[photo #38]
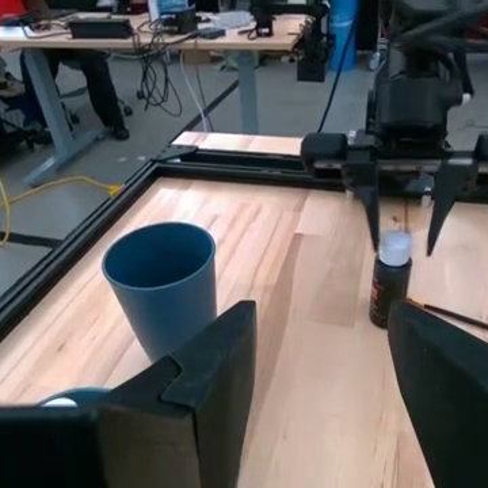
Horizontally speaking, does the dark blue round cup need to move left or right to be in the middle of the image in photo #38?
right

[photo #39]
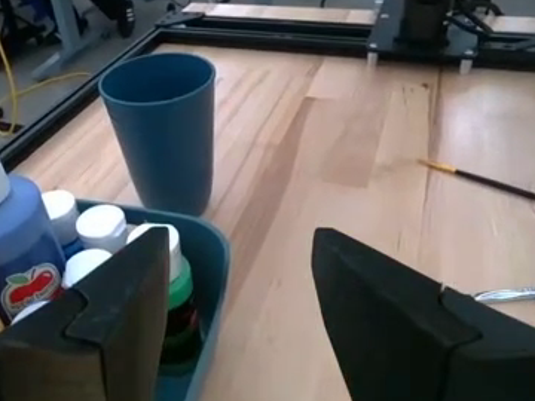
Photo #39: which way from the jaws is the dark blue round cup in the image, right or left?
left

